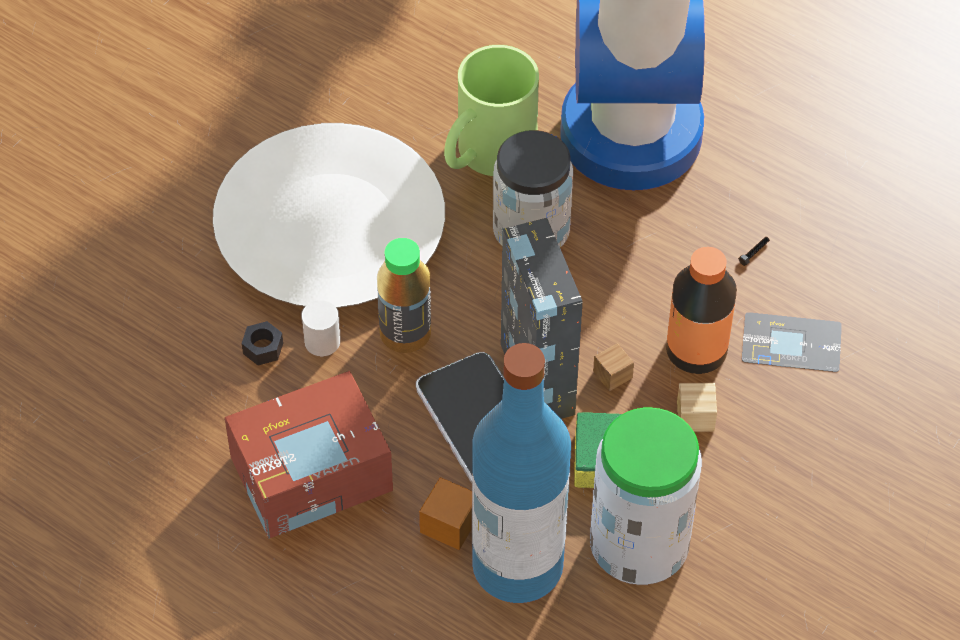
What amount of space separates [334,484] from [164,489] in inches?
6.15

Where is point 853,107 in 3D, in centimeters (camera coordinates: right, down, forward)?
(35.5, -20.2, 229.2)

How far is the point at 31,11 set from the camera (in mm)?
2359

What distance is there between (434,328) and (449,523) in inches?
8.87

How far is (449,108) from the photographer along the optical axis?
2.29 m

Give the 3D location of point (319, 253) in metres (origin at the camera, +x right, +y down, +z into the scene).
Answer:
(-0.146, -0.060, 2.185)

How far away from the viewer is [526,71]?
86.99 inches

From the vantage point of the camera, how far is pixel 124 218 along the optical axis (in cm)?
221.3

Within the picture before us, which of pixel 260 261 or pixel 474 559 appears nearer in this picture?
pixel 474 559

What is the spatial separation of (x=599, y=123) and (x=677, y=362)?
0.25 m

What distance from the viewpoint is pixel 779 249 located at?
2194 millimetres

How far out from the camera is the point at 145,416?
6.853 ft

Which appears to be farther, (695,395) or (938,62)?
(938,62)

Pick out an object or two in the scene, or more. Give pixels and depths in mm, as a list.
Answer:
- cube [613,367]: 2089 mm

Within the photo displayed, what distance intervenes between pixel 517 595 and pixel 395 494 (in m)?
0.15

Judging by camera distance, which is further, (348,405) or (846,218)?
(846,218)

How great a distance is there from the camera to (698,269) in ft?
6.63

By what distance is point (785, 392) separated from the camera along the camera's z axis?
2.10 meters
